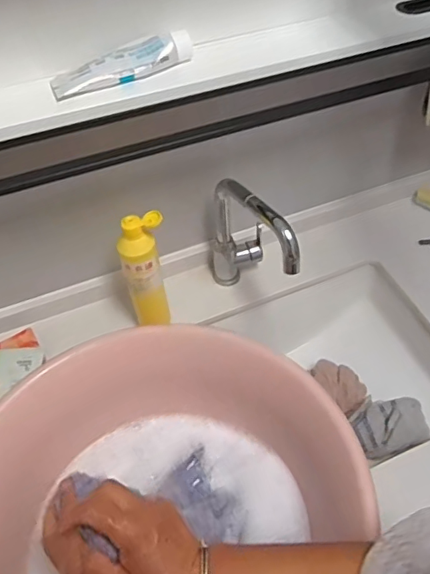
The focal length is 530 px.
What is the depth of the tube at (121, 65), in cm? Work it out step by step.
Opposite edges: (52, 93), (191, 40)
Real size ≈ 16.6 cm
Apparent size = √((191 − 52)² + (93 − 40)²) = 149 px
Distance from the camera = focal length × real size / apparent size = 530 × 16.6 / 149 = 59.0 cm
